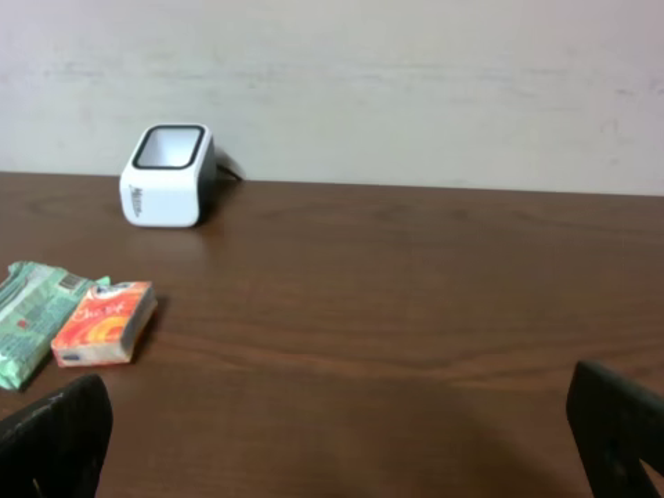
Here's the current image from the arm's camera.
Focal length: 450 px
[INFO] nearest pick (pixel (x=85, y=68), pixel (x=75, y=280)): pixel (x=75, y=280)
